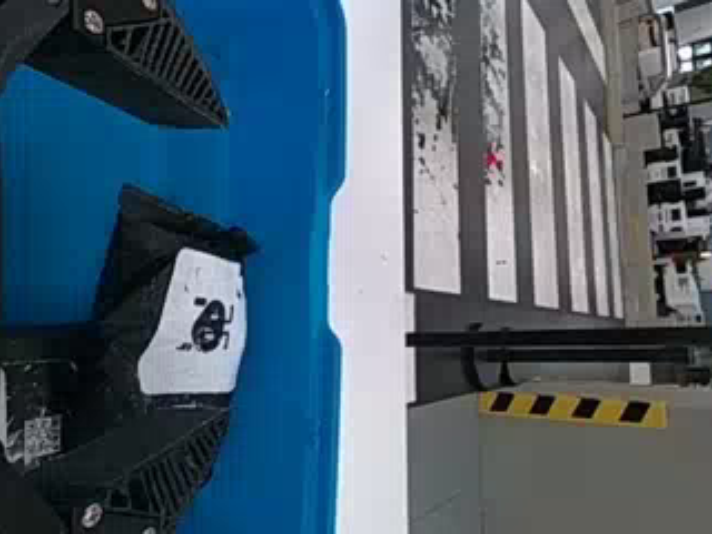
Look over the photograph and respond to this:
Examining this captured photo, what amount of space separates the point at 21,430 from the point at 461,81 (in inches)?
98.52

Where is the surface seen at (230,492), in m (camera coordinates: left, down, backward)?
(0.065, 0.118, -0.258)

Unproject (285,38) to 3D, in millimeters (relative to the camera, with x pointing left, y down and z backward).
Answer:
(40, -134, -287)

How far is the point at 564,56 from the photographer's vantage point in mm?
4088

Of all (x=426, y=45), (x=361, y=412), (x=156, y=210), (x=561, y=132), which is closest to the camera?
(x=156, y=210)

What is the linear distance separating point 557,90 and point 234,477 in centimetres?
425.6

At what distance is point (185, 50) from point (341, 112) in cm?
14.4

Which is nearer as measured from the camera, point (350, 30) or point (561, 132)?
point (350, 30)

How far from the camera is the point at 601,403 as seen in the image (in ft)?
6.207

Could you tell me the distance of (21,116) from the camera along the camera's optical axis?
0.726 ft

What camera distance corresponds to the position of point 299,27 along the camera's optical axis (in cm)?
28.4

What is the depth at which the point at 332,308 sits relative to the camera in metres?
0.371

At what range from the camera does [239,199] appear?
287mm

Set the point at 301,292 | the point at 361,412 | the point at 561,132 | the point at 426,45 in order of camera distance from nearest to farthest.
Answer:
the point at 301,292 → the point at 361,412 → the point at 426,45 → the point at 561,132

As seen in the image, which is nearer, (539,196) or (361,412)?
(361,412)

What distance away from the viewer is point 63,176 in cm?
23.3

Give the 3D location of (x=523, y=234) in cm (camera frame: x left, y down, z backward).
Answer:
(-104.4, -20.1, -290.6)

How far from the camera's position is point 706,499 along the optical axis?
5.314ft

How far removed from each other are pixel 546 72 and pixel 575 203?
3.637 ft

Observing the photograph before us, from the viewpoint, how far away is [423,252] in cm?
194.8

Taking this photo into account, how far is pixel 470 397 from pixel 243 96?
2.081 metres

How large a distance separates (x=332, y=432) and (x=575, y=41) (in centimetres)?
522.1

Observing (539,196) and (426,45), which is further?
(539,196)
